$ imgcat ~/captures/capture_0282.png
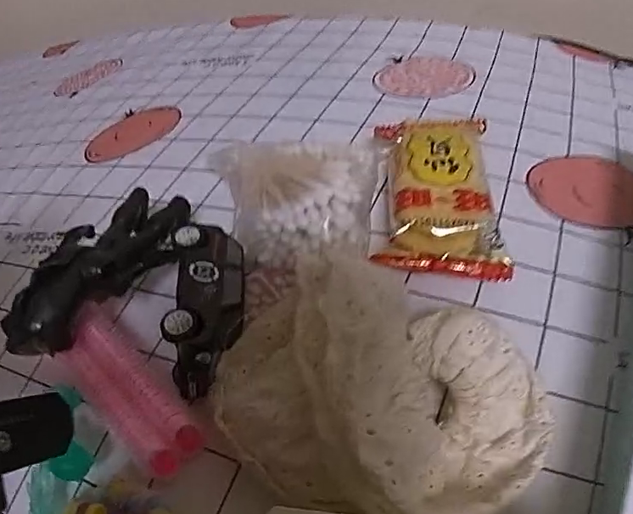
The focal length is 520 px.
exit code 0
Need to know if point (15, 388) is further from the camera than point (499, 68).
No
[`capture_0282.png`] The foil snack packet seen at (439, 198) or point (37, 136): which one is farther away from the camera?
It would be point (37, 136).
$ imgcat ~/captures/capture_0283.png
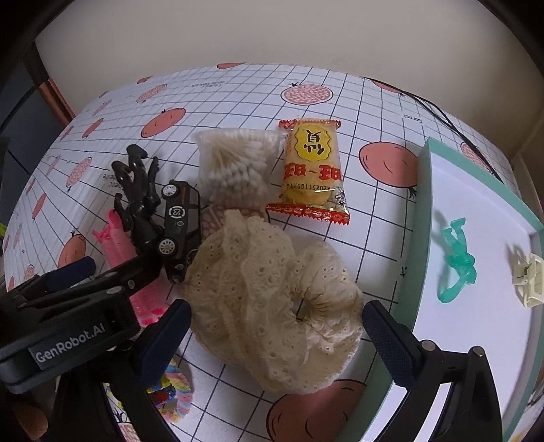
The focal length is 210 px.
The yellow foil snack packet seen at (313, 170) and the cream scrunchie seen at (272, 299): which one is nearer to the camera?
It's the cream scrunchie.
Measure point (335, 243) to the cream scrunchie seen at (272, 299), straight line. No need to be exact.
7 centimeters
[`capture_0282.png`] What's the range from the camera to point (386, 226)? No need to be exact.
Looks like 22 centimeters.
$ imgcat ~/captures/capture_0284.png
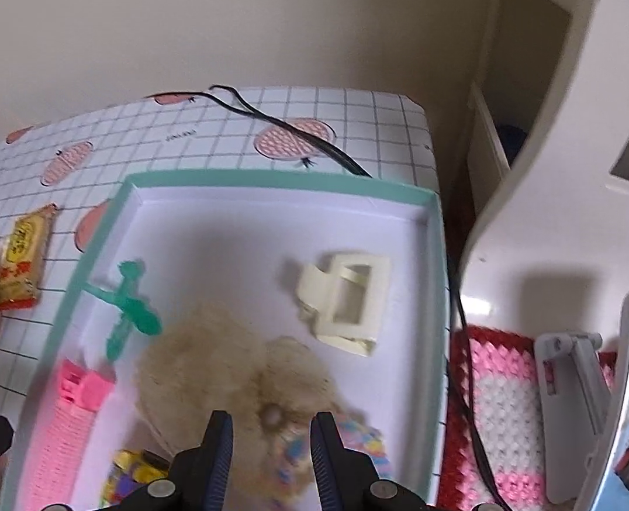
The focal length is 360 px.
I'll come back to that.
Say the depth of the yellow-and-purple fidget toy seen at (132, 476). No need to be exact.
That's 12 centimeters.
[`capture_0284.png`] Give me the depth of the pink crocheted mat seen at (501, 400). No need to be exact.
19 centimeters.
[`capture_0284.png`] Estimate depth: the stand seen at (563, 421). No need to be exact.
18 centimeters.
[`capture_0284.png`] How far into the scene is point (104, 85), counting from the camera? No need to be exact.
It's roughly 43 centimeters from the lens.
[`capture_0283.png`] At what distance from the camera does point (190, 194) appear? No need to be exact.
The depth is 14 centimeters.
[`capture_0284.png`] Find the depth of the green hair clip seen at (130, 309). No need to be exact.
It's about 20 centimeters away.
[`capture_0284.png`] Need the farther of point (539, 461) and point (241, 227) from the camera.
Farther: point (241, 227)
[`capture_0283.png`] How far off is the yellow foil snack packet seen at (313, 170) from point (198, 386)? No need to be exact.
Around 17 centimeters, point to point.
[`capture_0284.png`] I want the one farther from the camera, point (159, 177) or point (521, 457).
It would be point (159, 177).
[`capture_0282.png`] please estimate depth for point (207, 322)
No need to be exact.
Roughly 18 centimeters.
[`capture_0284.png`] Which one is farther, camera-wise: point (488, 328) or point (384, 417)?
The farther one is point (488, 328).
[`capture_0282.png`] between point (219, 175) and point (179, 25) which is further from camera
Probably point (179, 25).
